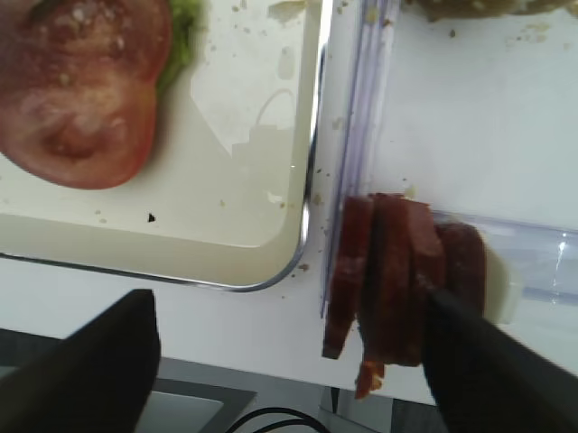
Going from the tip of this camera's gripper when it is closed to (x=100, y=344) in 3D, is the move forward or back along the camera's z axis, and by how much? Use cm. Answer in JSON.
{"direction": "back", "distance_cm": 3.1}

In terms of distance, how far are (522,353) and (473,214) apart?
11.7 cm

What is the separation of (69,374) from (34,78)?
0.12 m

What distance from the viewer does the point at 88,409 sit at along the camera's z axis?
8.3cm

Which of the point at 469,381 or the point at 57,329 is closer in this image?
the point at 469,381

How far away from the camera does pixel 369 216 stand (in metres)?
0.14

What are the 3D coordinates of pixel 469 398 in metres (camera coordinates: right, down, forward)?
(0.037, 0.041, 0.093)

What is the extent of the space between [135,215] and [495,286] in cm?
15.7

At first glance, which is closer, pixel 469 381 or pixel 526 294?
pixel 469 381

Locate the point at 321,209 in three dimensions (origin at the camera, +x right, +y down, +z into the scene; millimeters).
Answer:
(14, 3, 202)

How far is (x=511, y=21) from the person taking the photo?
171 millimetres

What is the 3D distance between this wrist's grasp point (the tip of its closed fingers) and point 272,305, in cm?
10.3

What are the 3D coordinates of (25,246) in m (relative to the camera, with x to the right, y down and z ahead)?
(-0.120, 0.020, 0.201)

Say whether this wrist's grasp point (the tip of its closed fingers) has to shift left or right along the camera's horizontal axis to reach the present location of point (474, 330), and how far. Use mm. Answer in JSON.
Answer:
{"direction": "right", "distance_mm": 39}

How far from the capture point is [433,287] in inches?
5.39

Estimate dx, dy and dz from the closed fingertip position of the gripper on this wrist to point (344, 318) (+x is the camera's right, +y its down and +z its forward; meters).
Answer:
(0.017, 0.003, 0.019)

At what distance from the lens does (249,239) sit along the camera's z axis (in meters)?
0.21

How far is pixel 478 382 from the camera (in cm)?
8.9

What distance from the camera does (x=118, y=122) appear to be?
0.17m

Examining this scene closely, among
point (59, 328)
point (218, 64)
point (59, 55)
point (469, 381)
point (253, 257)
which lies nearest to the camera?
point (469, 381)

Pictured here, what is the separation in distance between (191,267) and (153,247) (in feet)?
0.07

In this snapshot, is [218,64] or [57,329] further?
[57,329]

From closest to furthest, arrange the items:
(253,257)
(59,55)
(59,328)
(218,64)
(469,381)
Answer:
(469,381)
(59,55)
(218,64)
(253,257)
(59,328)

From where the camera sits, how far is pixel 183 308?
0.740 feet

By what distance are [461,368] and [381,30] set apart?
0.13m

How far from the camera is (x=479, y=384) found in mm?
88

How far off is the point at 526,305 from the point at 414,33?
132 millimetres
